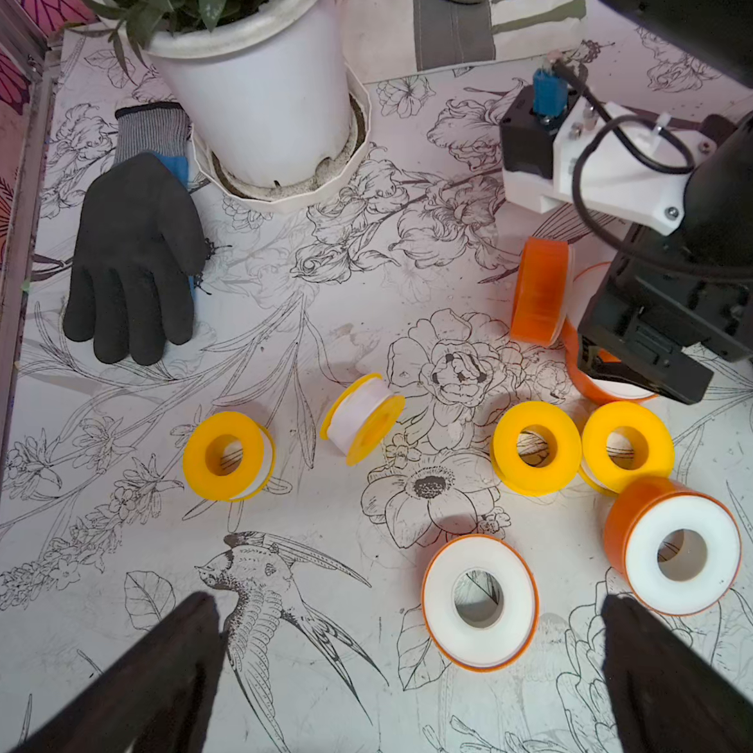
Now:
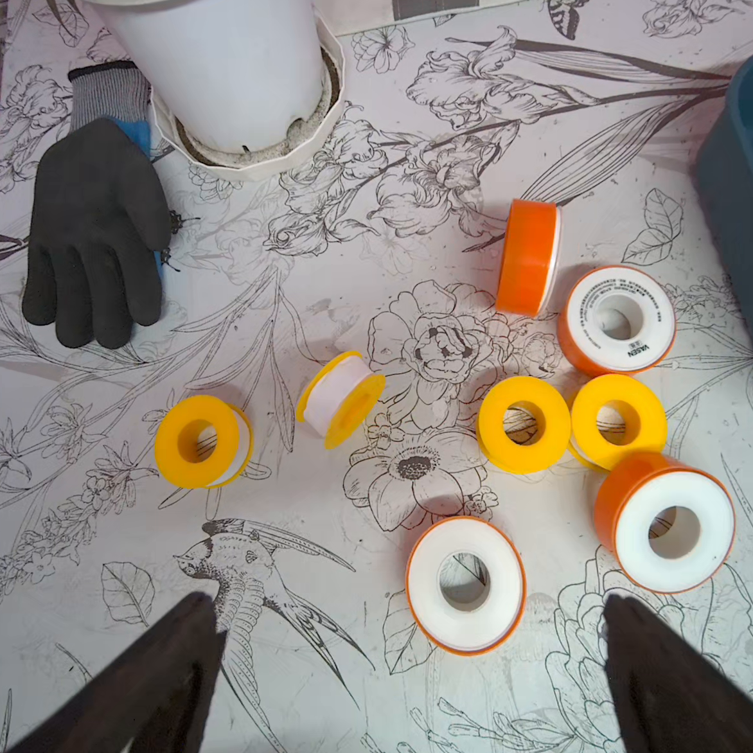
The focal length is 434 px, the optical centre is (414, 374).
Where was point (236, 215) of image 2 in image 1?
[265, 244]
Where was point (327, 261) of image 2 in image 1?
[350, 288]
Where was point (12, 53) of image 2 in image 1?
[63, 92]
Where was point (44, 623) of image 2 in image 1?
[67, 629]
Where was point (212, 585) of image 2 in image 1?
[232, 596]
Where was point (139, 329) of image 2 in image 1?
[171, 347]
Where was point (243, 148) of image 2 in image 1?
[275, 182]
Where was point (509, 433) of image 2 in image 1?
[522, 455]
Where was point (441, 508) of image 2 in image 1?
[455, 527]
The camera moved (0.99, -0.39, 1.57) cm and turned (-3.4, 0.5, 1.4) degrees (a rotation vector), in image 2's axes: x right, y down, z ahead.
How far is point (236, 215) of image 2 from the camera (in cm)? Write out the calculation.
In image 1: (265, 244)
Lens distortion: small, but non-square pixels can throw off triangulation
Depth by eye ≈ 35.7 cm
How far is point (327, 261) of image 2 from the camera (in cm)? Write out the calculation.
In image 1: (350, 288)
Lens distortion: small
Without the rotation = (350, 288) rotated by (3.4, -0.5, -1.4) degrees = (343, 262)
Shift in x = 343 - 327 = 16 px
Pixels from centre = 343 - 414 = -71 px
Depth = (focal length · move right - pixels from centre · move ahead) / shift = (434 · 0.99 - (-71) · 1.57) / 16 = (429.66 - (-111.47)) / 16 = 541.13 / 16 = 33.8 cm
